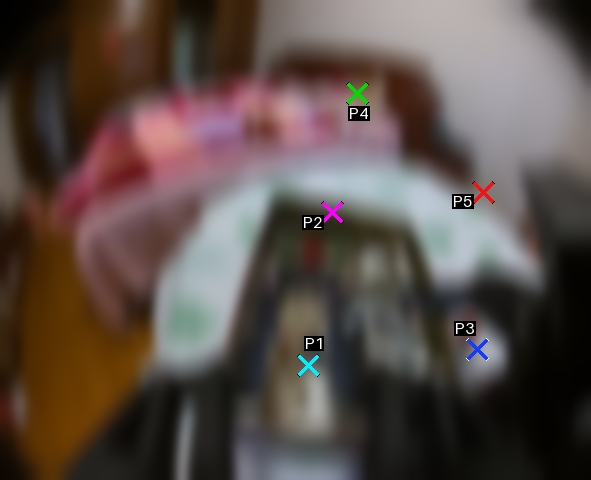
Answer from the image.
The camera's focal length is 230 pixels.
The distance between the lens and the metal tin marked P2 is 22 cm.
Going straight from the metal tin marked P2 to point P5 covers 187 cm.
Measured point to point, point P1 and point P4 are 184 cm apart.
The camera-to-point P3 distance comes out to 16 cm.
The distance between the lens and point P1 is 14 cm.
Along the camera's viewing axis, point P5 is 132 cm out.
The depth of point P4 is 137 cm.
